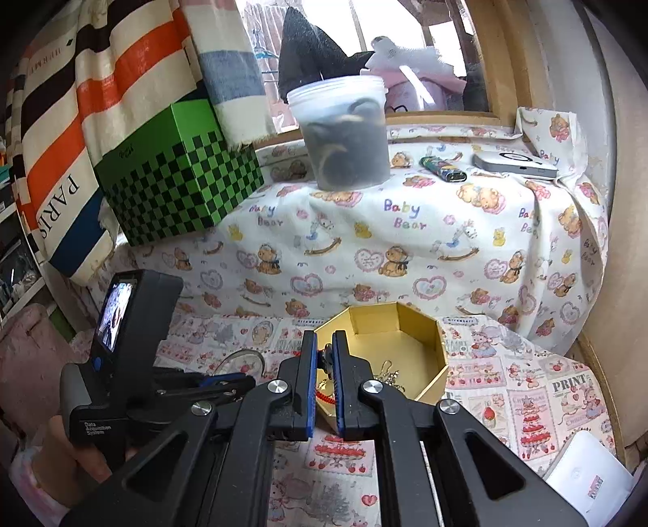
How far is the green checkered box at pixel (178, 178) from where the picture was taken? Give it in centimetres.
19.9
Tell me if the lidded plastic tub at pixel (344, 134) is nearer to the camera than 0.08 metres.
Nope
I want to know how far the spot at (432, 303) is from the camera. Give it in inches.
10.0
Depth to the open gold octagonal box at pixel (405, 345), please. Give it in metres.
0.230
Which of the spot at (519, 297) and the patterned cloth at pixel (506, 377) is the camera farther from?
spot at (519, 297)
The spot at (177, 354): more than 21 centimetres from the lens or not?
Yep
